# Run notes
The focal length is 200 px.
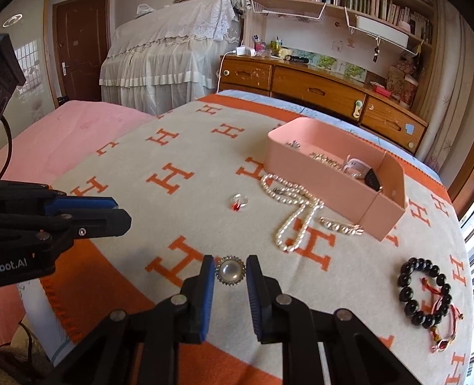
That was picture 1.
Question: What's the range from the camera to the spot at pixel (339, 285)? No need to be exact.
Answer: 6 in

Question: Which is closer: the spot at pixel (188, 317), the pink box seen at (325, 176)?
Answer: the spot at pixel (188, 317)

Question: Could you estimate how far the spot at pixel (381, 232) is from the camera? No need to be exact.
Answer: 7 in

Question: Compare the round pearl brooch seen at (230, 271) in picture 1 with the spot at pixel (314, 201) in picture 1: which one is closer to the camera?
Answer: the round pearl brooch seen at (230, 271) in picture 1

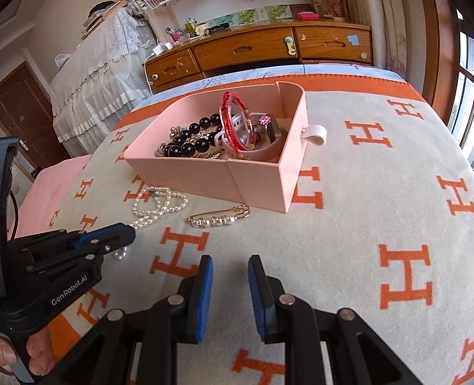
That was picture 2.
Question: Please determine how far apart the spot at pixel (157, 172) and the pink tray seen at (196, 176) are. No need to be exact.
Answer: 2 in

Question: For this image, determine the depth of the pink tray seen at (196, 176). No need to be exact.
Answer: 6 in

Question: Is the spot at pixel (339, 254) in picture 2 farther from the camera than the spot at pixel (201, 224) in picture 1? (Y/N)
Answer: N

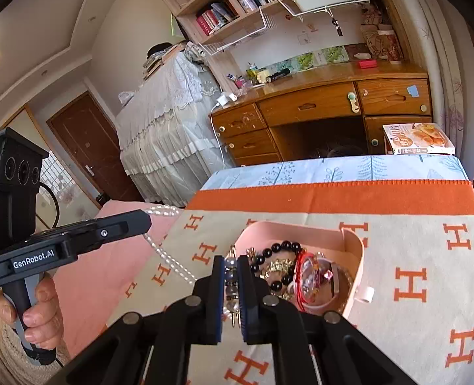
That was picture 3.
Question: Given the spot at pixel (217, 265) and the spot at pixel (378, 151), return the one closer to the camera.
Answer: the spot at pixel (217, 265)

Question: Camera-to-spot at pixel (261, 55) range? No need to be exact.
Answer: 47 in

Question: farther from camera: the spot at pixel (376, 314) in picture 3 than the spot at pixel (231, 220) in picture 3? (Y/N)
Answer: N

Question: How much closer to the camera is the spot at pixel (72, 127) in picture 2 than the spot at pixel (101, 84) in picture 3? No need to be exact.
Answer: 35 in

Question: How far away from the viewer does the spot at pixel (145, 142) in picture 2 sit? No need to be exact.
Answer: 9 in

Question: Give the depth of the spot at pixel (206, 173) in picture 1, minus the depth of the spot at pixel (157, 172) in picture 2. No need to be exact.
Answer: 2 in

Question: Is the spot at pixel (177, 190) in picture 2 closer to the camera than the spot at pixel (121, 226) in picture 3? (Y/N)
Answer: N

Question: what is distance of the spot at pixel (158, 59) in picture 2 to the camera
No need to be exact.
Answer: 34 in

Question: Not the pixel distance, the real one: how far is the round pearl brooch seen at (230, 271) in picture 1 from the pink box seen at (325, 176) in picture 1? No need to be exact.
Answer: 6 in

